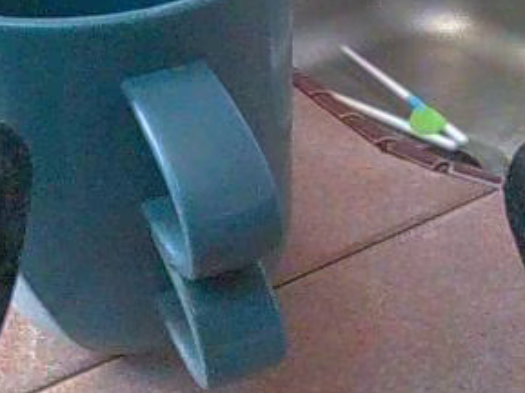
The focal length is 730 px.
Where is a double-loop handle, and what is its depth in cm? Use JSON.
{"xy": [218, 166], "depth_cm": 11.2}
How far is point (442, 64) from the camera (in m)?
0.597
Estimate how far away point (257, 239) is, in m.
0.115
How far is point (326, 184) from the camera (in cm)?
22.8
